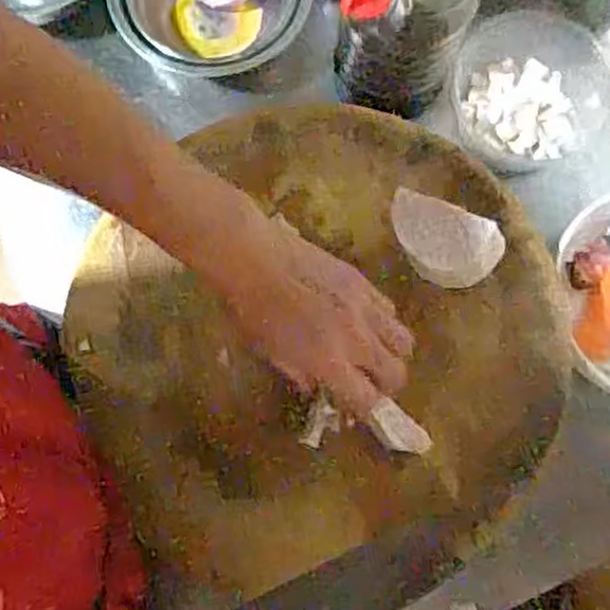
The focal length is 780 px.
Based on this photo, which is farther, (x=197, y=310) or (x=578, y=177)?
(x=578, y=177)

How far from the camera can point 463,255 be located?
595mm

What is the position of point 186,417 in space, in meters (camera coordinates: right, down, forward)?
(-0.091, 0.086, 0.601)

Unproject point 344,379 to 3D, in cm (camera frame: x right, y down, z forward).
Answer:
(2.6, 4.9, 51.6)

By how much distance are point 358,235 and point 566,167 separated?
23.5cm

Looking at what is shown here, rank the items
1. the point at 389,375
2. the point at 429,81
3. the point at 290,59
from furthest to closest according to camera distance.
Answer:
the point at 290,59
the point at 429,81
the point at 389,375

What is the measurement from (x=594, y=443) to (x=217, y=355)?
1.506 ft

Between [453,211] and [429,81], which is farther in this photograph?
[429,81]

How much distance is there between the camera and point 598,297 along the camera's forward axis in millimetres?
713

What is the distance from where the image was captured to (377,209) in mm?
639

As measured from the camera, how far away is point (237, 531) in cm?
57.9

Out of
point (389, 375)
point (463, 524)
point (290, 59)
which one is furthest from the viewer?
point (290, 59)

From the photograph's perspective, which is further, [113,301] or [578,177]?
[578,177]

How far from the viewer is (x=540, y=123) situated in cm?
73.2

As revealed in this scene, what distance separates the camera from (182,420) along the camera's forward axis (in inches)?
23.65

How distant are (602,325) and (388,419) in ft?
0.80

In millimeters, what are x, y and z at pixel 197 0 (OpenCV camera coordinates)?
(-108, -306, 770)

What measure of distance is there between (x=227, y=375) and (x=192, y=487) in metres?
0.09

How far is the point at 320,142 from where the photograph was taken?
647 millimetres

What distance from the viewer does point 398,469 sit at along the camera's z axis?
1.944 ft

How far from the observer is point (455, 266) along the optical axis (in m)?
0.60

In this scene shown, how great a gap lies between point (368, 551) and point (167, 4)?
56.0 cm

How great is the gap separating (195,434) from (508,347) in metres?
0.25
